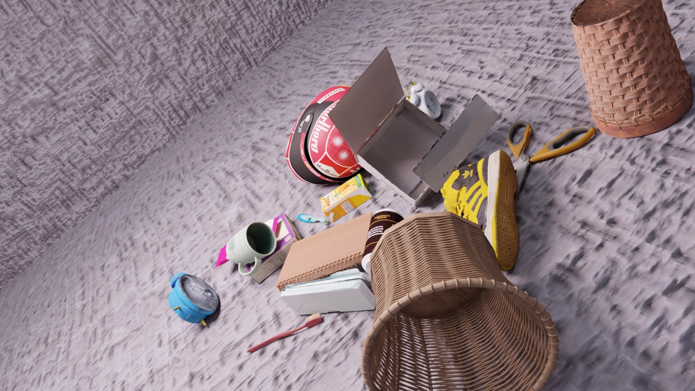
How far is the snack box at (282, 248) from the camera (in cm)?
122.3
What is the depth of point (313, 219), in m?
1.223
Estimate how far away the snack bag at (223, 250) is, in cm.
124.6
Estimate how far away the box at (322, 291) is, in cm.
93.4
